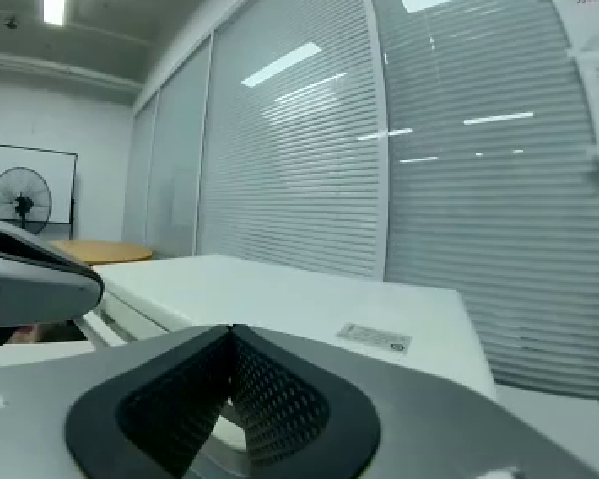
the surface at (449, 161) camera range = 60.9 centimeters.
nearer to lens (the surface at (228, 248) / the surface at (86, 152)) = The surface at (228, 248).
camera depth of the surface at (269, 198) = 102.4 centimeters.
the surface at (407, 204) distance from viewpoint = 68.8 centimeters.
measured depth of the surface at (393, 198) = 71.0 centimeters.
